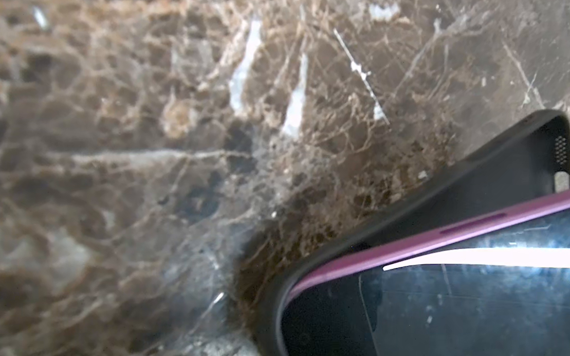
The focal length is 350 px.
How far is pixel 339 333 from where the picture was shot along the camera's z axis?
86mm

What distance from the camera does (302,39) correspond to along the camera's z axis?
0.103m

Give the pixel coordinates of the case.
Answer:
(495, 183)

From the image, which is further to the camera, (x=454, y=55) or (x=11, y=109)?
(x=454, y=55)

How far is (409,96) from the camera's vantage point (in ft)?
0.417

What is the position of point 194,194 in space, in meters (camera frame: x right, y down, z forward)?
(-0.021, 0.004, 0.085)

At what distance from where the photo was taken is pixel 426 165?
13.2 centimetres

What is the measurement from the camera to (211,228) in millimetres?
87

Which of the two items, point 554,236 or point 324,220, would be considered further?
point 324,220

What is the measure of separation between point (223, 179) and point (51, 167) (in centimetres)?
3.4

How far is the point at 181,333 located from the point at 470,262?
0.073 m

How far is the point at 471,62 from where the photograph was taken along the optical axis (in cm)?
14.9

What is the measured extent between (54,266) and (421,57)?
0.419ft

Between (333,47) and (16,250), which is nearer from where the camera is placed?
(16,250)

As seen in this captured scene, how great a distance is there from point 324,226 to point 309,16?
2.26 inches

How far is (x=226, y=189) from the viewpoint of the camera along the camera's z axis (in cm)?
9.0

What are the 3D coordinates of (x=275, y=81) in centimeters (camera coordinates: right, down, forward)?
(-0.2, -2.4, 9.8)

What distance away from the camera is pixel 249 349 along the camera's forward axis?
0.299 ft
